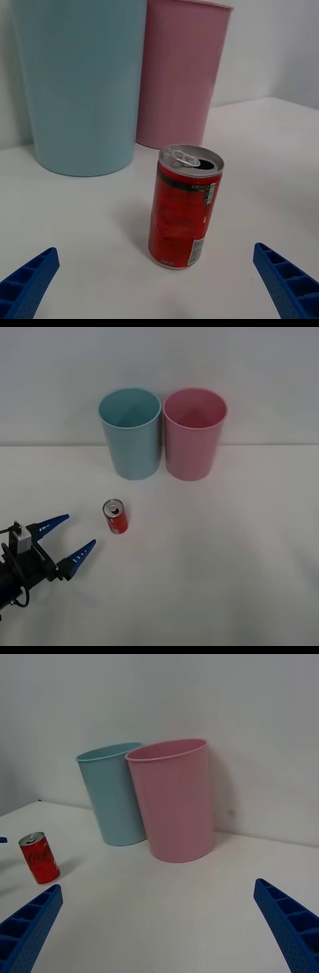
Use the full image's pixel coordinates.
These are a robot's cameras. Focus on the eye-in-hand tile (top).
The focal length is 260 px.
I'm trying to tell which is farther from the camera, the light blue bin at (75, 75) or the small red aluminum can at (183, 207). light blue bin
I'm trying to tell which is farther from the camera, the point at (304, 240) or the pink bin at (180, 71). pink bin at (180, 71)
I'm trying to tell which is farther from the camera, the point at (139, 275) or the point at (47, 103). point at (47, 103)
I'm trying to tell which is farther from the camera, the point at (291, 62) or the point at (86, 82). point at (291, 62)
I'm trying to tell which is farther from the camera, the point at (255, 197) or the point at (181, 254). point at (255, 197)
